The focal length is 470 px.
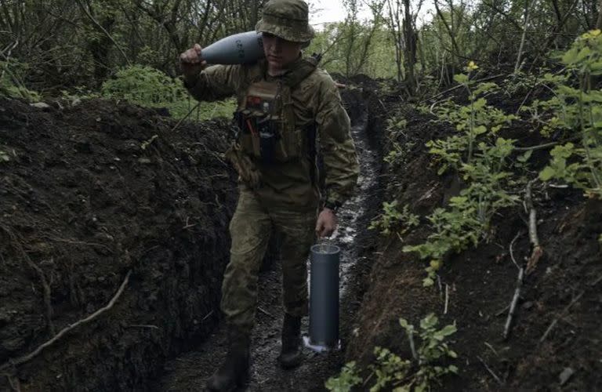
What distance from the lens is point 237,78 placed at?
3.49 metres

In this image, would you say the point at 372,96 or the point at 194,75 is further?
the point at 372,96

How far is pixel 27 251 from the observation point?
8.82 feet

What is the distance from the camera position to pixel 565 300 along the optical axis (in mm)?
1943

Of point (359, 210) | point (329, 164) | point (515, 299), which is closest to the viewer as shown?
point (515, 299)

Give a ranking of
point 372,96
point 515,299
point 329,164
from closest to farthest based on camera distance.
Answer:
point 515,299
point 329,164
point 372,96

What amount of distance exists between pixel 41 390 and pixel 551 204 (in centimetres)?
290

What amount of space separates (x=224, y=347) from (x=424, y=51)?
1123 centimetres

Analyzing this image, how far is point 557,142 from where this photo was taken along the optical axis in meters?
3.25

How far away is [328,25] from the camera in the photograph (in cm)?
2302

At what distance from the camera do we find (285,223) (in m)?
3.57

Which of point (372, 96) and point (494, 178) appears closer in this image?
point (494, 178)

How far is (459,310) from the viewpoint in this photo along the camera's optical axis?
2.40 metres

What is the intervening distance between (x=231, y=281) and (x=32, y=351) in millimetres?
1303

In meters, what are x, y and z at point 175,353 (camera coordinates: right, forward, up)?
(-0.99, 3.71, -1.23)

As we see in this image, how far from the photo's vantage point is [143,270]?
3.42 m

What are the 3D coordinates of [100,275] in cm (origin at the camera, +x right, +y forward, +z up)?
(-127, 301, -51)

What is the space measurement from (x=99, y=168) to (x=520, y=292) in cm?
303

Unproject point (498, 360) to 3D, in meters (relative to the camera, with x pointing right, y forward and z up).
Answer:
(0.82, 1.97, -0.68)

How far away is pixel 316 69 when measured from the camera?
333cm

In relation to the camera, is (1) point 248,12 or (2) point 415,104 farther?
(1) point 248,12

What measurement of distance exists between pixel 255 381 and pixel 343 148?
1.86 metres

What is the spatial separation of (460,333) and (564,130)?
1879 mm
